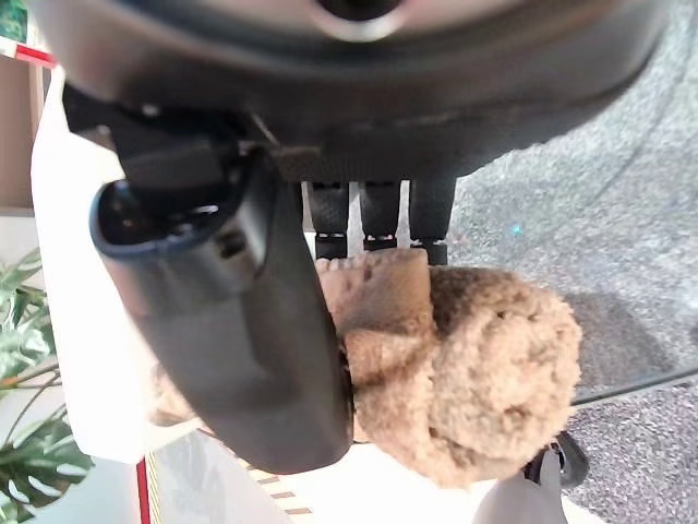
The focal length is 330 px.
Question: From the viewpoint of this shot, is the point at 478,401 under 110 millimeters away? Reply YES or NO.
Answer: YES

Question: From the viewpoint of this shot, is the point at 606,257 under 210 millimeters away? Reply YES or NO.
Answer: NO

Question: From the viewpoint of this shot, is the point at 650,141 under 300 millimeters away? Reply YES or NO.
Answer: NO

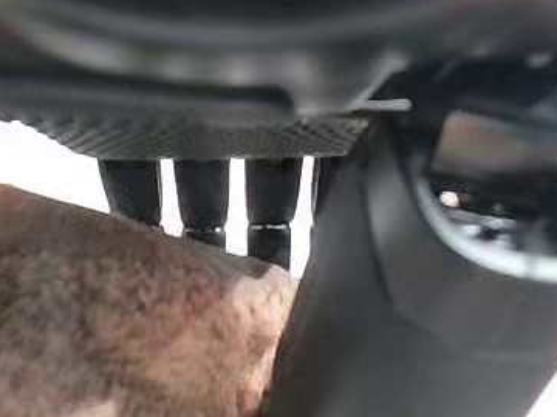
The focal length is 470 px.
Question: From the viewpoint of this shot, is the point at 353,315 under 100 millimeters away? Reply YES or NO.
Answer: YES

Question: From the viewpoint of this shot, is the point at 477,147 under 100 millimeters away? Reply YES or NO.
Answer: YES

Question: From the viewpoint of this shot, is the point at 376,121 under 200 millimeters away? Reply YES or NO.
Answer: YES

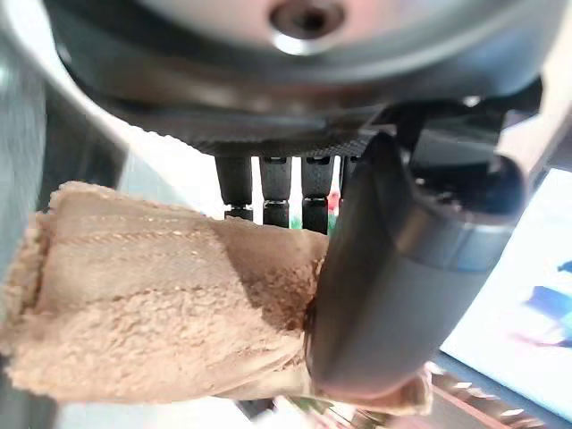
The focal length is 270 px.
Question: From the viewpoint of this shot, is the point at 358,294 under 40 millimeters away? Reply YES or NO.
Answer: NO

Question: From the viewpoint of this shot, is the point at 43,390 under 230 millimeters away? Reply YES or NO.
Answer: YES

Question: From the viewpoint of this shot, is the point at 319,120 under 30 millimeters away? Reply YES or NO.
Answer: NO

